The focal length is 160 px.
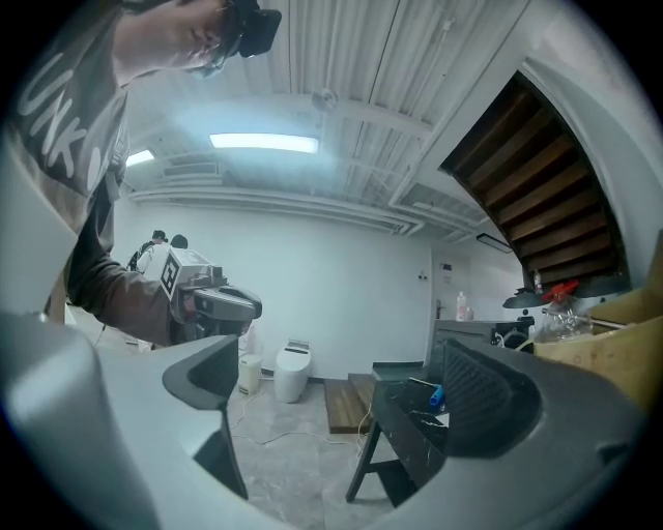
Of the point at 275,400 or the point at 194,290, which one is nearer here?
the point at 194,290

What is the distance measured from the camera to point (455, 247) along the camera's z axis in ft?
8.866

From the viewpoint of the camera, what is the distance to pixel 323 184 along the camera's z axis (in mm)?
2215

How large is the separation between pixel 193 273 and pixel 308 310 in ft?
6.774

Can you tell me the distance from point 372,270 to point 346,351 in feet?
4.183

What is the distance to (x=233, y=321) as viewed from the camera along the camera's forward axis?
0.228 metres

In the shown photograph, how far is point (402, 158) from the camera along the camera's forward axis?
1585mm

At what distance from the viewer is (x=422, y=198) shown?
2133 mm

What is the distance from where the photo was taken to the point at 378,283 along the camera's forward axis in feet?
7.787

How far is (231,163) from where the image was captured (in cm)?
180.2

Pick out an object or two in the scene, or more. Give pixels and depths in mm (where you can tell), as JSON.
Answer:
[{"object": "table", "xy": [402, 414]}, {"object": "likely squeegee", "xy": [435, 393], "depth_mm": 409}]

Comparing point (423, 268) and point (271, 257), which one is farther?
point (423, 268)

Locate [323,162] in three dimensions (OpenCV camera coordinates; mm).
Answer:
(-120, -1313, 1817)

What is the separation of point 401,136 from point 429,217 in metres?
1.380

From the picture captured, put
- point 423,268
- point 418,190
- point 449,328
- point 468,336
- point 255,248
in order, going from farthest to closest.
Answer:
point 423,268 > point 255,248 > point 418,190 > point 449,328 > point 468,336

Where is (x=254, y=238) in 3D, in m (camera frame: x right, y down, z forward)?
(-1.247, -0.398, 2.320)

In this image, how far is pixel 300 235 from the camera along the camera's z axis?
2411 mm

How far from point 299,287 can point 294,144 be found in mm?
1775
